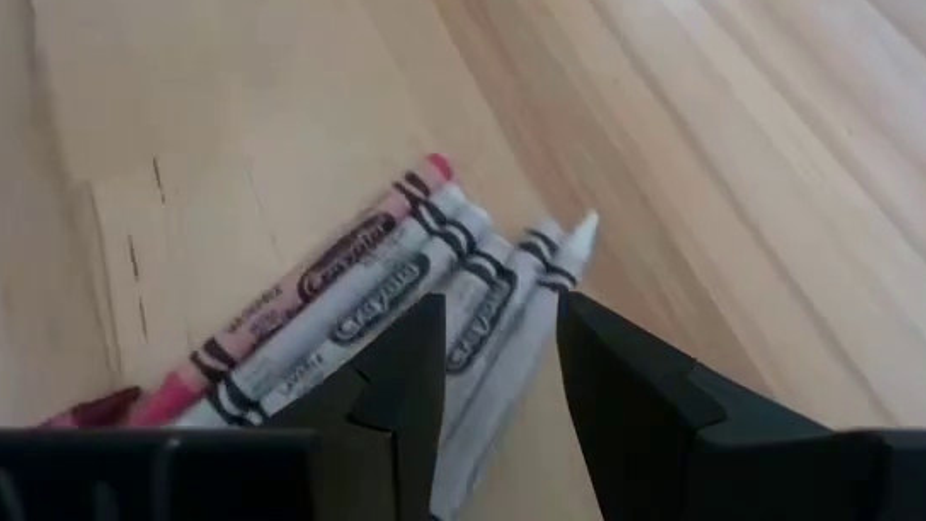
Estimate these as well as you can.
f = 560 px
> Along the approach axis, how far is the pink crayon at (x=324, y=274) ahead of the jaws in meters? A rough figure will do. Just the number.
0.02
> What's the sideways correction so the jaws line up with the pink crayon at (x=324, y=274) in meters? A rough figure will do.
left: 0.04
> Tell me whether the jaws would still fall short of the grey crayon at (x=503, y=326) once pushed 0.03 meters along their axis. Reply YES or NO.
NO
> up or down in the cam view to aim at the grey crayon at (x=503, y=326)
down
